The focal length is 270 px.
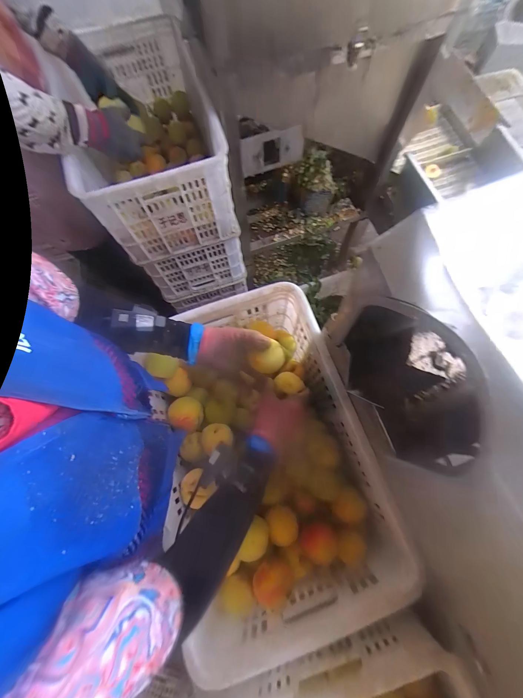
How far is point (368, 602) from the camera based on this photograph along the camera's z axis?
0.387m

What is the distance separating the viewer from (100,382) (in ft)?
0.855

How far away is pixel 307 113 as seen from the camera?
779 millimetres

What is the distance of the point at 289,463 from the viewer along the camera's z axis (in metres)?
0.542

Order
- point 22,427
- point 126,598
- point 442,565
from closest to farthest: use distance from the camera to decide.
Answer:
point 22,427 → point 126,598 → point 442,565

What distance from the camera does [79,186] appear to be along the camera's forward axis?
59.8 centimetres

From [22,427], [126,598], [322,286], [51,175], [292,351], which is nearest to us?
[22,427]

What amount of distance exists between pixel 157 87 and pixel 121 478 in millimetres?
1115

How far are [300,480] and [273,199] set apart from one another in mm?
1096

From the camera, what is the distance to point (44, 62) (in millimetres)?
661

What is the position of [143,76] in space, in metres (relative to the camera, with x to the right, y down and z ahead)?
(-0.346, -0.801, 0.800)

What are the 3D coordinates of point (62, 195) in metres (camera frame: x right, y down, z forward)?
(-0.526, -0.404, 0.719)

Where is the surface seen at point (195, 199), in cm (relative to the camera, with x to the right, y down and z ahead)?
(-16.3, -37.1, 67.5)

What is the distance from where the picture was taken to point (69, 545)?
0.188m

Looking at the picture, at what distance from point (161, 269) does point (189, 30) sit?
1.829 feet

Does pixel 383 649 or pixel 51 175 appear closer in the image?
pixel 383 649

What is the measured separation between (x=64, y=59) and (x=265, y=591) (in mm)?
1230

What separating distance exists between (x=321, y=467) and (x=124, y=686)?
1.271 ft

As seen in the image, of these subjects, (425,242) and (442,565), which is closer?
(425,242)

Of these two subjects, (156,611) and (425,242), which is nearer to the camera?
(425,242)

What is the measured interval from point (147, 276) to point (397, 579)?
102.0 centimetres

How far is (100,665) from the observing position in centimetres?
18.4

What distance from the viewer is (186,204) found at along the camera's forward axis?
2.235ft
